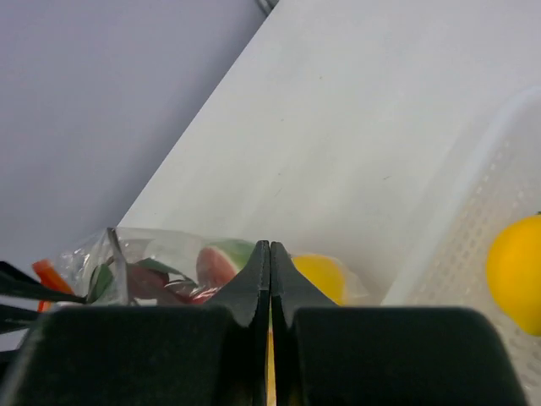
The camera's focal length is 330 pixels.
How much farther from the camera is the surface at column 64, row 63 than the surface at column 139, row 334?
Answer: 535 millimetres
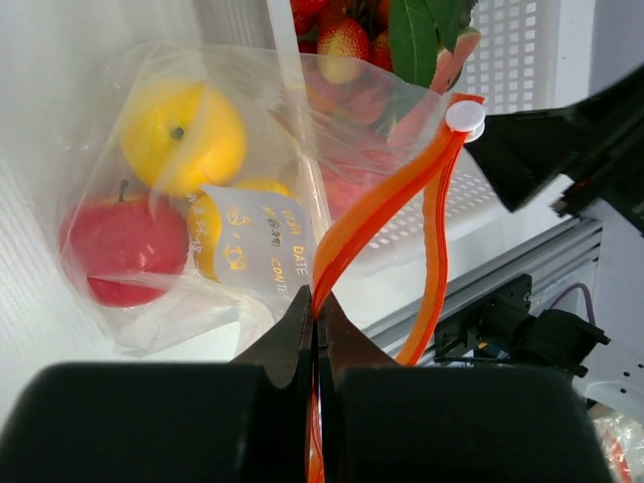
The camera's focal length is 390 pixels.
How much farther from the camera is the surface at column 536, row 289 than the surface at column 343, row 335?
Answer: 532 millimetres
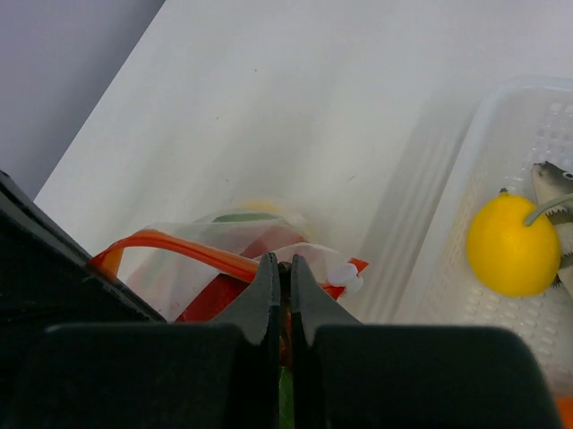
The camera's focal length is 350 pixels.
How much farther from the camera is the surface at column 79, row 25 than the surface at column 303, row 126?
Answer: 116 millimetres
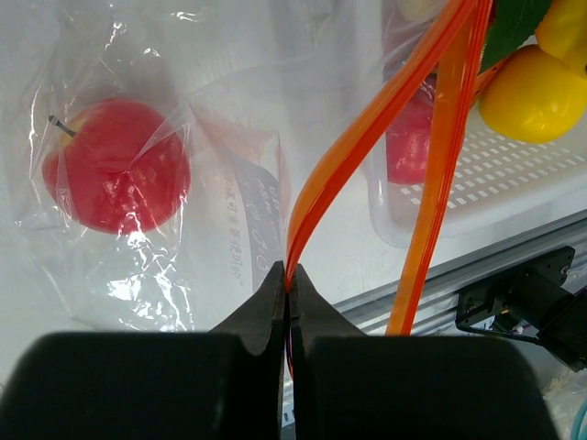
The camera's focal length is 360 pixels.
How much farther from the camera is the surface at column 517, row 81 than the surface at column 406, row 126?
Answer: 38 millimetres
